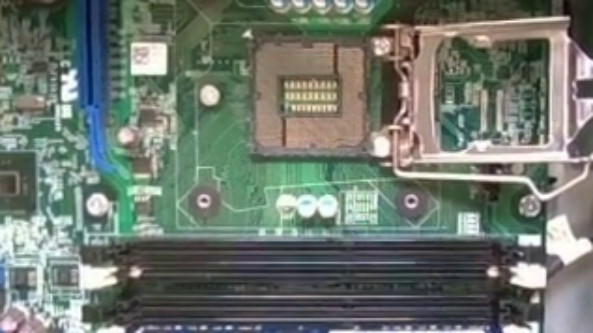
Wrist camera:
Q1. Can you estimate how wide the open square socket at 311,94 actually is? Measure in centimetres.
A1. 4.2 centimetres

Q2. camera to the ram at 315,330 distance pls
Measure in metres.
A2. 0.262 metres

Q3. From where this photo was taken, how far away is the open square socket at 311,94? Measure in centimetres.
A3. 26.7 centimetres

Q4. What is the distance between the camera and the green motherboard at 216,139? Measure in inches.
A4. 10.6 inches

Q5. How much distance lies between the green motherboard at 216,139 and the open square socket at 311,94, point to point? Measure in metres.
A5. 0.038 metres

